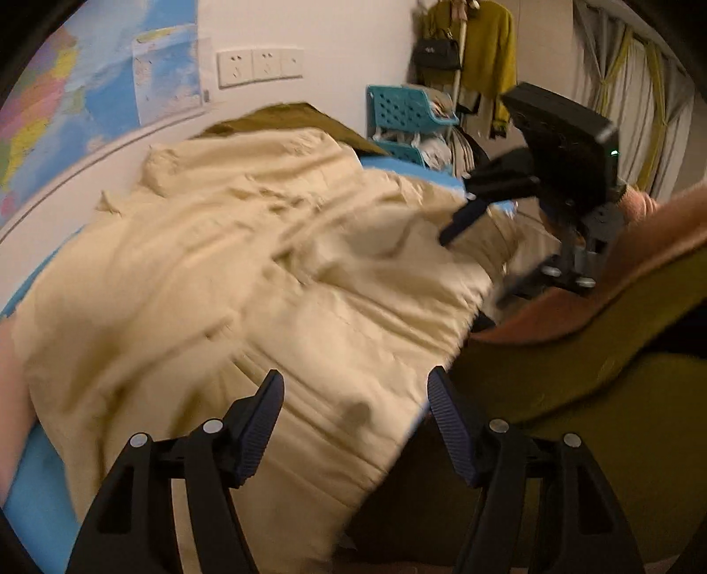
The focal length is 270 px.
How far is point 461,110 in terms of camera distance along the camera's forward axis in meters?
0.823

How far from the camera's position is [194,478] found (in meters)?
0.049

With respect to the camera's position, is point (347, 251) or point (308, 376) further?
point (347, 251)

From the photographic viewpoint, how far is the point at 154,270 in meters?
0.193

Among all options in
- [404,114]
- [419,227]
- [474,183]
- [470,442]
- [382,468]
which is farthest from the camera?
[404,114]

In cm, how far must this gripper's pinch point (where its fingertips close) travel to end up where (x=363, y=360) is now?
3.9

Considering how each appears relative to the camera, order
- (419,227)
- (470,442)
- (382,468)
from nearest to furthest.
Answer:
(470,442) → (382,468) → (419,227)

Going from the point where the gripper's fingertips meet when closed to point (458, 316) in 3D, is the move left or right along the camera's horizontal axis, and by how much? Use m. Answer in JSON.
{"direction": "right", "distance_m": 0.079}

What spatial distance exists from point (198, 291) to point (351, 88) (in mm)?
829

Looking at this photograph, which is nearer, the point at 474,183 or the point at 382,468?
the point at 382,468

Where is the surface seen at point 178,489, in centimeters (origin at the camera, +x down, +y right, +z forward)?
(10.6, -9.8, 10.3)

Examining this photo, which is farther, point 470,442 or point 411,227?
point 411,227

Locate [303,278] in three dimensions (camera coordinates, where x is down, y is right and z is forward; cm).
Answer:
(-2.1, -3.9, 22.1)

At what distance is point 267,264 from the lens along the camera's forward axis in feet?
0.753

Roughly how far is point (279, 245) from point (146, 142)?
1.209ft

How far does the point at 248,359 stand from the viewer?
16.7 centimetres

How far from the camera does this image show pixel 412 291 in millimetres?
204

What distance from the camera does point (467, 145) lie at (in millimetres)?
848

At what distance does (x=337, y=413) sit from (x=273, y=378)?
57 mm

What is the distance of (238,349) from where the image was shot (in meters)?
0.172

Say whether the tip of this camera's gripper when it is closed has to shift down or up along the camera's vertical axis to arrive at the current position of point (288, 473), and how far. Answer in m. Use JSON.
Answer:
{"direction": "down", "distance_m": 0.057}

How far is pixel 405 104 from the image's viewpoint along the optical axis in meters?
0.687

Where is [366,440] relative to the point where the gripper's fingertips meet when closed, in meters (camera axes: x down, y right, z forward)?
(0.040, 0.008, 0.004)

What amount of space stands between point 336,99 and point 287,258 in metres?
0.696

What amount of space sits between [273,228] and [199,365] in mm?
151

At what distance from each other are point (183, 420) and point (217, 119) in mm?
541

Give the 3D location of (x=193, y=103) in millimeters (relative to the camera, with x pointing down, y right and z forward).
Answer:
(-372, -293, 334)
